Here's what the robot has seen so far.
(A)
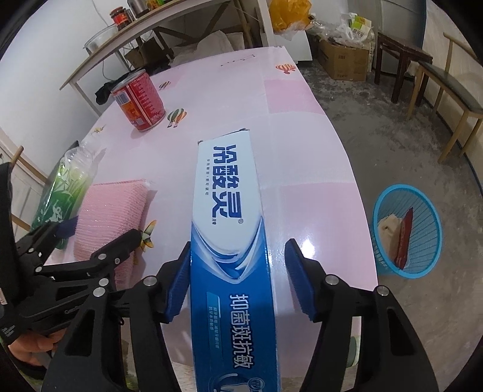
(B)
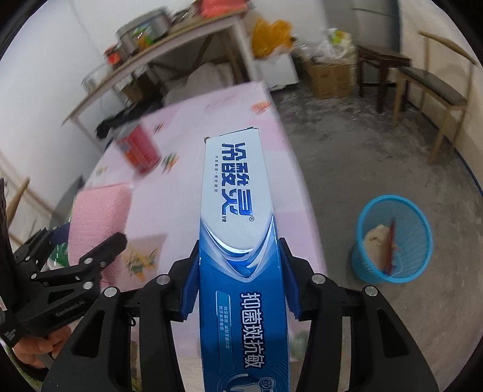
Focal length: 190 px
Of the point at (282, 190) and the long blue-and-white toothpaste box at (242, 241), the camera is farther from the point at (282, 190).
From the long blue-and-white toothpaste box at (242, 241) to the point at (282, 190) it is 13.0 centimeters.
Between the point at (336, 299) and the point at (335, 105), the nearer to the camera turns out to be the point at (336, 299).
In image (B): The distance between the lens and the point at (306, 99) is 119.6 centimeters.
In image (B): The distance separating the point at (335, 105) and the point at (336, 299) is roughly 138.3 centimeters.
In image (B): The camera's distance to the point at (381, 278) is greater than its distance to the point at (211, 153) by 18.6 centimeters.
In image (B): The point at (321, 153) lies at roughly 85.4 centimeters from the camera.
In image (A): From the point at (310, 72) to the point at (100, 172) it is 147.2 centimeters.
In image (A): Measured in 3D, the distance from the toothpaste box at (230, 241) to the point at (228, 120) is 16.8 centimeters.
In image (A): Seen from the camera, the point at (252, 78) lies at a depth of 26.9 centimeters.
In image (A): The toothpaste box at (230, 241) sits 10.3 centimeters from the camera.
